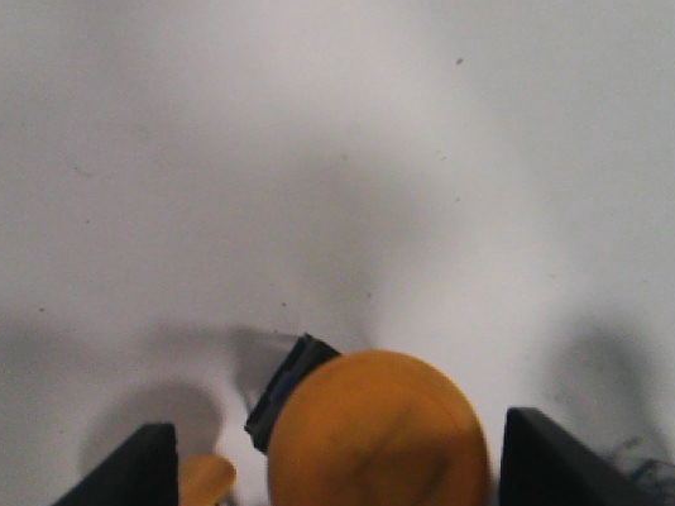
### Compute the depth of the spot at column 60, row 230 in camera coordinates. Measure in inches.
7.3

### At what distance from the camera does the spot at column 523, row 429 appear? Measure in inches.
3.9

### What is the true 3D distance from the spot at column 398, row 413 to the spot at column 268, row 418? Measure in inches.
2.6

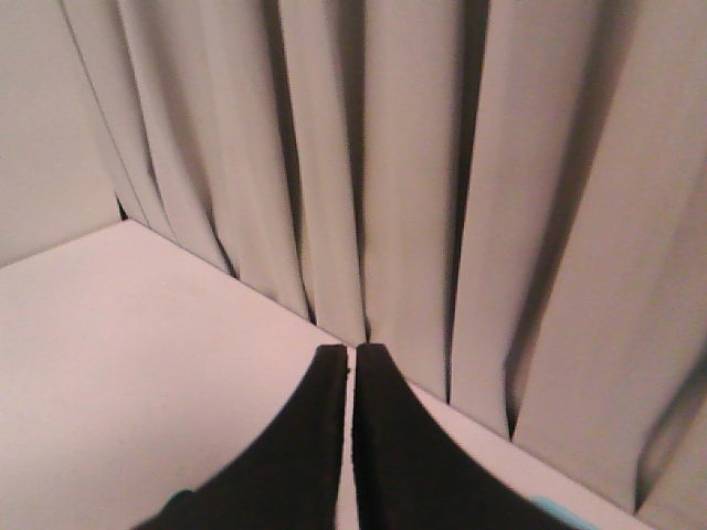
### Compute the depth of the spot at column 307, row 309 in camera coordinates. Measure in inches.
29.1

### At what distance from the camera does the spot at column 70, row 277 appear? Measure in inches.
32.6

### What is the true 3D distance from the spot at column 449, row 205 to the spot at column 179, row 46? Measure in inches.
16.0

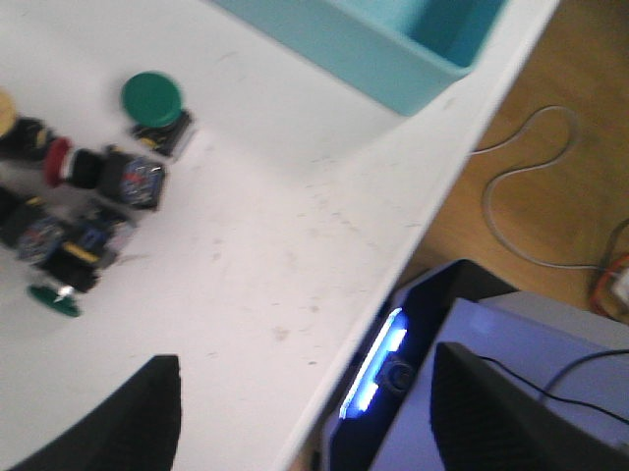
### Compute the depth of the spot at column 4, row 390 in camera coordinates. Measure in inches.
13.4

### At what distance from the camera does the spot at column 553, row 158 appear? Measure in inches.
41.9

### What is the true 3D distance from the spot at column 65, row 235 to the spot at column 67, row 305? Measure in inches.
1.9

